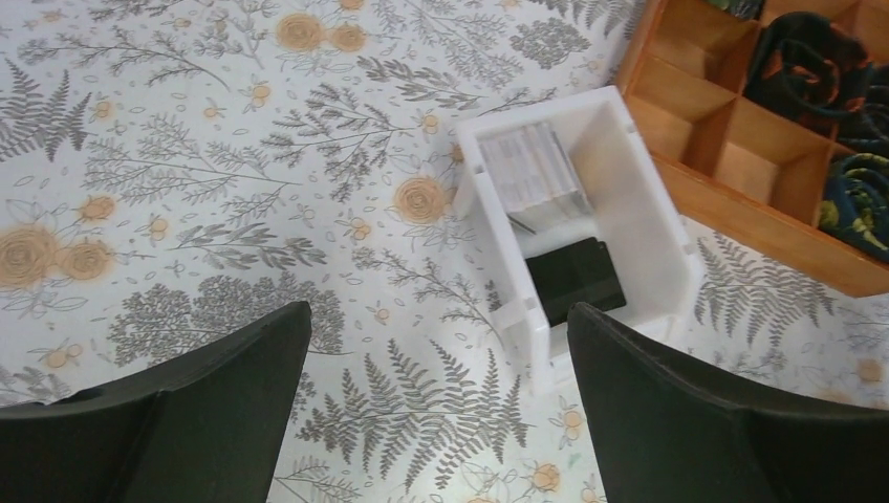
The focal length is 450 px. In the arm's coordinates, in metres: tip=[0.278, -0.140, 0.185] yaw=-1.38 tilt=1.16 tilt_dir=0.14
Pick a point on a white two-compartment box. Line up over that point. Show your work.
White two-compartment box: pixel (634, 222)
Going straight down, the gripper lands at: (413, 352)
Gap right in the image ≈ 0.150 m
Gap up in the image ≈ 0.087 m
Image right, in the arm's axes = (cos(yaw), sin(yaw)) = (cos(-1.38), sin(-1.38)) = (0.190, -0.982)
Image up, in the arm's axes = (-sin(yaw), cos(yaw)) = (0.982, 0.190)
Move = gap right · image right + gap up · image up = 0.150 · (0.190, -0.982) + 0.087 · (0.982, 0.190) = (0.114, -0.131) m
Goal = tip + move = (0.278, -0.140) + (0.114, -0.131) = (0.392, -0.271) m
Distance to move = √(0.114² + (-0.131)²) = 0.174 m
Already lined up (within 0.02 m)? 0.174 ≥ 0.02, so no
